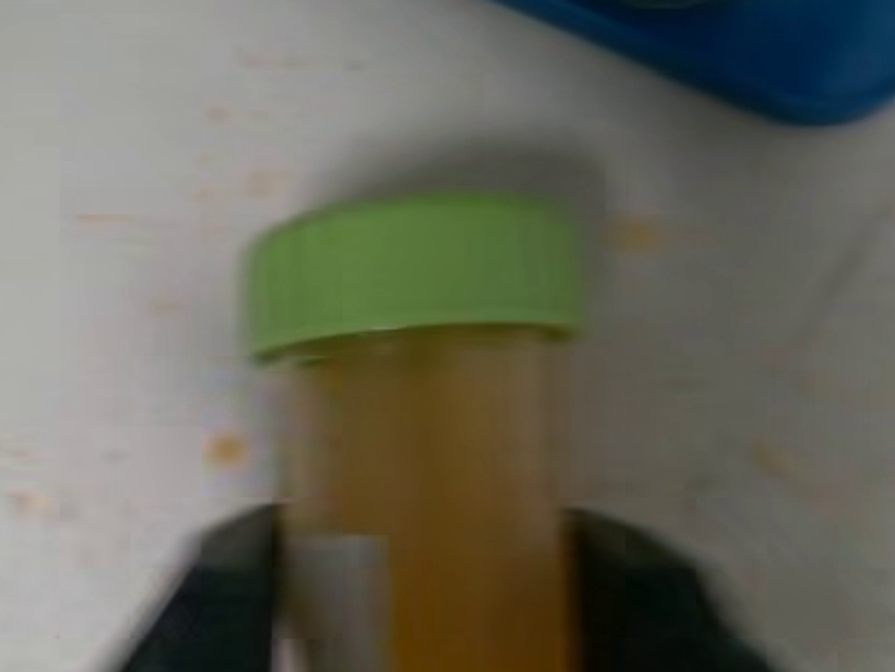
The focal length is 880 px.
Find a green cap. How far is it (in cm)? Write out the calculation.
Position in the image: (414, 275)
Opposite edges: (243, 286), (576, 259)
Size in pixels = sqrt((576 - 243)**2 + (286 - 259)**2) = 334 px
True size ~ 3.4 cm
Distance = focal length * true size / size in pixels = 880 * 3.4 / 334 = 9.0 cm
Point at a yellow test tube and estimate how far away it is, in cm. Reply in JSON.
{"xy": [460, 664], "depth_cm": 8.1}
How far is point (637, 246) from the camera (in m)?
0.113
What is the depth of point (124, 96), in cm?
12.2
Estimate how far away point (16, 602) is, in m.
0.127
